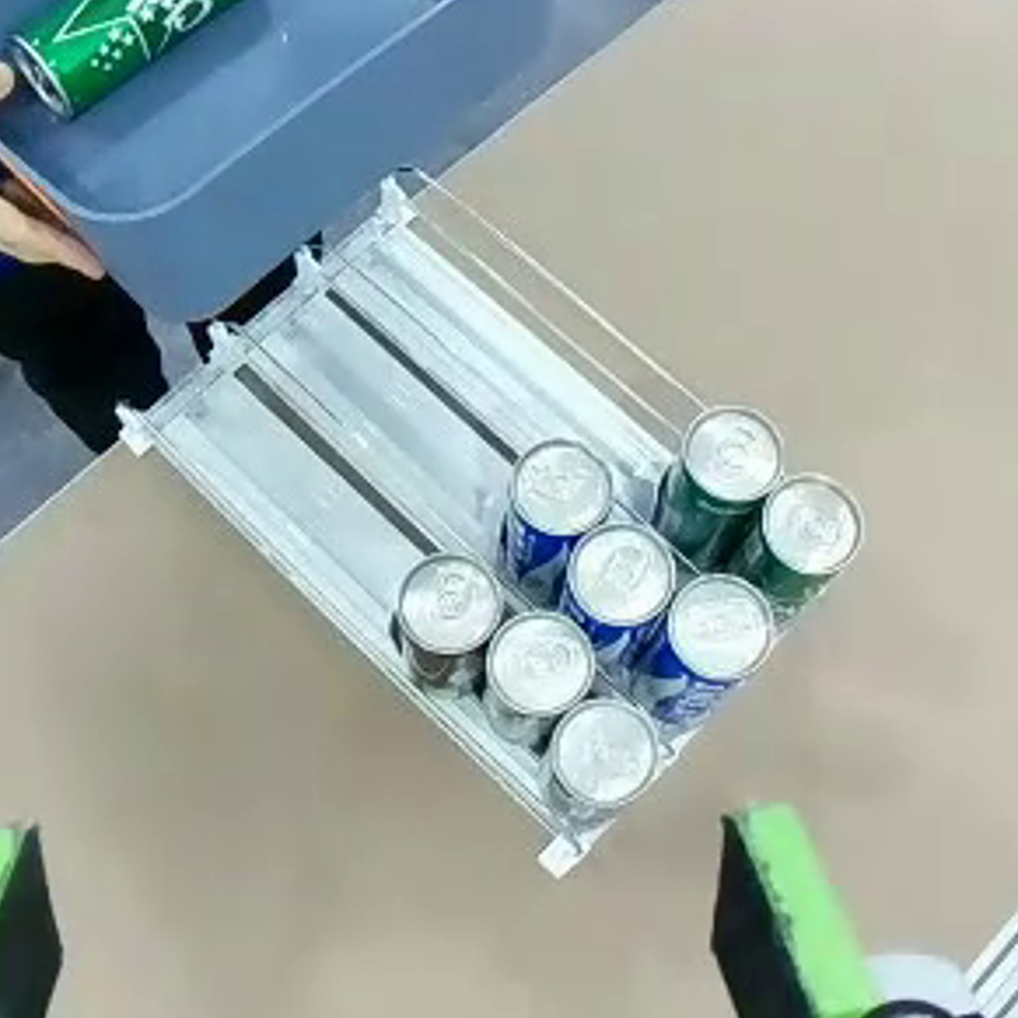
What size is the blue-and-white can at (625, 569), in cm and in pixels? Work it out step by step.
Real size ≈ 5.7 cm
Endpoints: (589, 634), (647, 530)
Apparent size = √((647 - 589)² + (634 - 530)²) = 119 px
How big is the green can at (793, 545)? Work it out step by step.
Real size ≈ 6.1 cm
Endpoints: (757, 582), (844, 495)
Apparent size = √((844 - 757)² + (582 - 495)²) = 123 px
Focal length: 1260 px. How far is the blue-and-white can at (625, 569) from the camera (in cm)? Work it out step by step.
Distance = focal length × real size / apparent size = 1260 × 5.7 / 119 = 60.4 cm
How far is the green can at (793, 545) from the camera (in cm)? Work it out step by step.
Distance = focal length × real size / apparent size = 1260 × 6.1 / 123 = 62.5 cm
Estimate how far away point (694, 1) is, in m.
0.896
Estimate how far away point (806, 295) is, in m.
0.799
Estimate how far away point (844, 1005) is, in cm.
11.0
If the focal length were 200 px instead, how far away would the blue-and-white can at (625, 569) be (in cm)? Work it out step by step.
Distance = focal length × real size / apparent size = 200 × 5.7 / 119 = 9.6 cm
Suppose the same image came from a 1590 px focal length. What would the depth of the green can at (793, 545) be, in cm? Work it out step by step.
Distance = focal length × real size / apparent size = 1590 × 6.1 / 123 = 78.9 cm
